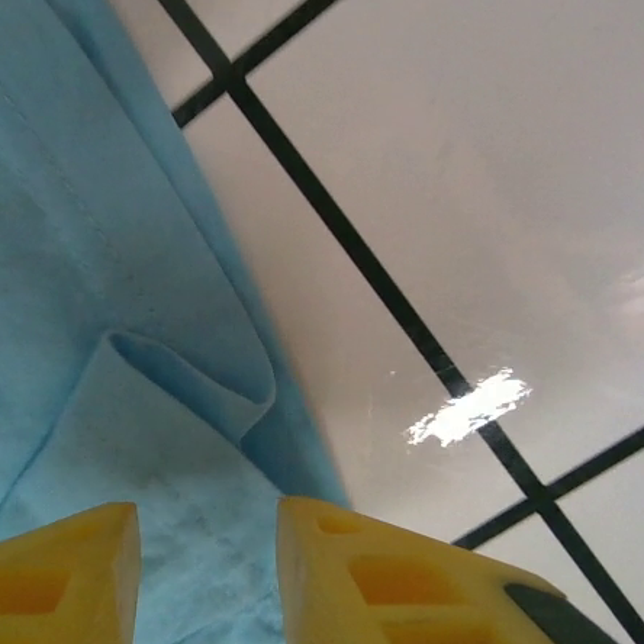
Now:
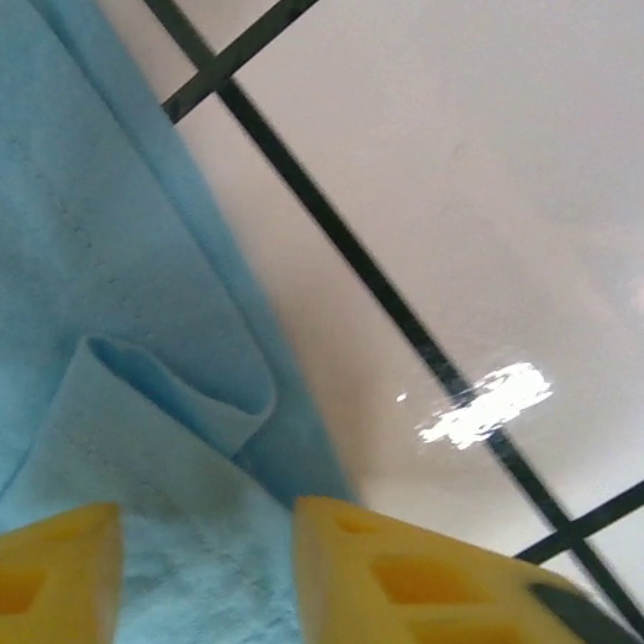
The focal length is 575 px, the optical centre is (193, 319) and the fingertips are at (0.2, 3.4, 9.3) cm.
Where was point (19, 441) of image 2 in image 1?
[37, 427]
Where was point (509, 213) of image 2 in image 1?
[493, 217]
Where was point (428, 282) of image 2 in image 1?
[423, 280]
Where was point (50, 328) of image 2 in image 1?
[68, 321]
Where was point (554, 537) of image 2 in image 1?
[526, 502]
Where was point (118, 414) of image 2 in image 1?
[132, 400]
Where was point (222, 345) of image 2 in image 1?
[229, 340]
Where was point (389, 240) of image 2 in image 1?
[386, 238]
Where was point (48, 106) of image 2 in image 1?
[75, 115]
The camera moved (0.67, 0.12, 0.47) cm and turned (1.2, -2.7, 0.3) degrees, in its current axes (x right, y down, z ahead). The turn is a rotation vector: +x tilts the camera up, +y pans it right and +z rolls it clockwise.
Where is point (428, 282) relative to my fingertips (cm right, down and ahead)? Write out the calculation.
In image 1: (423, 280)
Lens distortion: small
Corrected for the turn = (423, 280) rotated by (-1.2, 2.7, -0.3) degrees = (455, 290)
Shift in x = 455 - 428 = 27 px
Pixels from centre = 455 - 193 = 262 px
Depth = (focal length · move right - pixels from centre · move ahead) / shift = (575 · 0.67 - 262 · 0.47) / 27 = (385.25 - 123.14) / 27 = 262.11 / 27 = 9.7 cm
Right of the camera = (x - centre x) · depth / focal length = (428 - 193) · 9.7 / 575 = 4.0 cm
Down from the camera = (y - centre y) · depth / focal length = (282 - 319) · 9.7 / 575 = -0.6 cm
Offset = (right, down, depth) - fingertips = (4.0, -0.6, 9.7) - (0.2, 3.4, 9.3) = (3.8, -4.0, 0.4) cm
Between the fingers? no
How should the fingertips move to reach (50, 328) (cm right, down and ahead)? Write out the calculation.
In image 1: (68, 321)
Lens distortion: small
Corrected for the turn = (68, 321) rotated by (-1.2, 2.7, -0.3) degrees = (96, 334)
Shift in x = 96 - 50 = 46 px
Pixels from centre = 96 - 193 = -97 px
Depth = (focal length · move right - pixels from centre · move ahead) / shift = (575 · 0.67 - (-97) · 0.47) / 46 = (385.25 - (-45.59)) / 46 = 430.84 / 46 = 9.4 cm
Right of the camera = (x - centre x) · depth / focal length = (50 - 193) · 9.4 / 575 = -2.3 cm
Down from the camera = (y - centre y) · depth / focal length = (328 - 319) · 9.4 / 575 = 0.1 cm
Offset = (right, down, depth) - fingertips = (-2.3, 0.1, 9.4) - (0.2, 3.4, 9.3) = (-2.5, -3.3, 0.1) cm
Between the fingers? no
